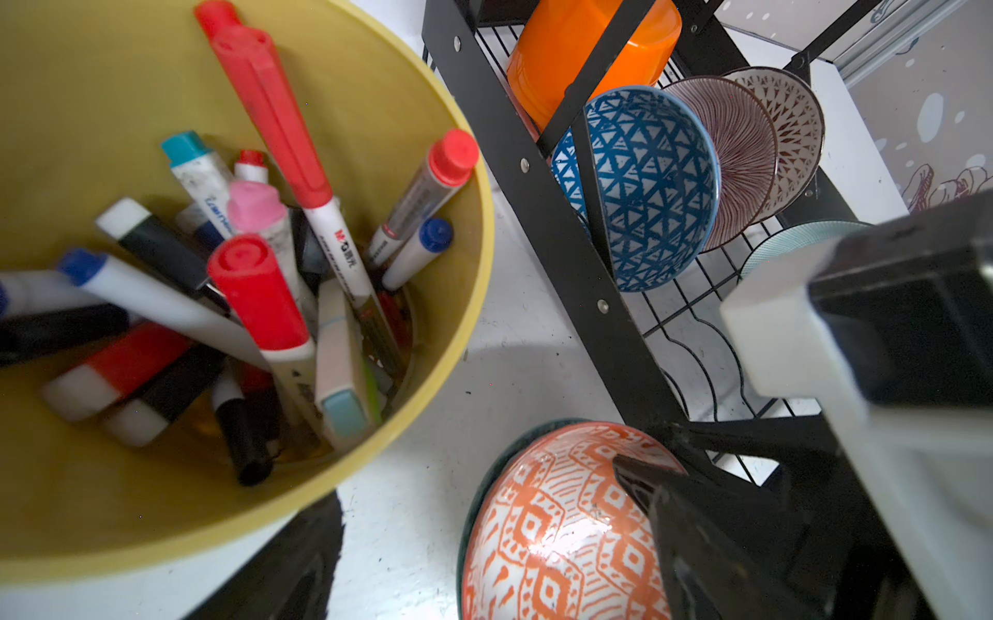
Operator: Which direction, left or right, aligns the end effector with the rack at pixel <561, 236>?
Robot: right
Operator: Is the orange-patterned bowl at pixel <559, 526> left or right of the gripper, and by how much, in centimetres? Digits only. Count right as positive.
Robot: 3.1
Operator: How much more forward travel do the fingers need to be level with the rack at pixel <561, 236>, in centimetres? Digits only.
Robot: 14.4
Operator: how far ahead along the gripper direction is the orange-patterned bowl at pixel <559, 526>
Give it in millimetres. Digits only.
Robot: 38
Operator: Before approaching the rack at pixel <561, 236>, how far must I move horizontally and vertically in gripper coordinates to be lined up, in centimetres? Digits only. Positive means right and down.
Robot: (4.3, -2.6)
